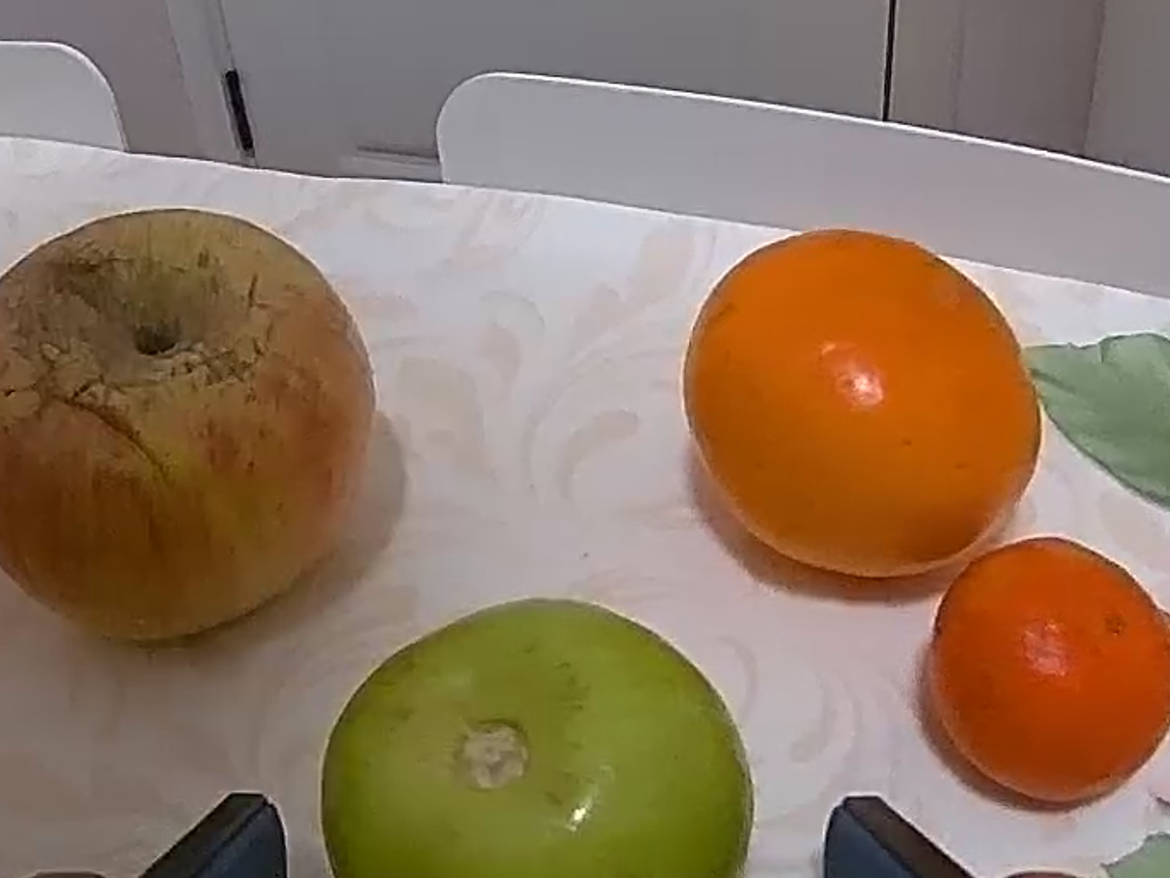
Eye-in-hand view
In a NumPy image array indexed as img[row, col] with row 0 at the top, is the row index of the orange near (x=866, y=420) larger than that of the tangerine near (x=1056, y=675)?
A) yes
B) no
B
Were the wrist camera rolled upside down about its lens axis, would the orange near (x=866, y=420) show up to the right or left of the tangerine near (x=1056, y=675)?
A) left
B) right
B
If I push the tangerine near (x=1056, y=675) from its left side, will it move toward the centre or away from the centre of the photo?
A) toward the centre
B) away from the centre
B
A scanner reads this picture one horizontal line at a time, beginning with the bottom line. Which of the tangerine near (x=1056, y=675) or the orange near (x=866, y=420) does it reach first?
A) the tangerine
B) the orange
A
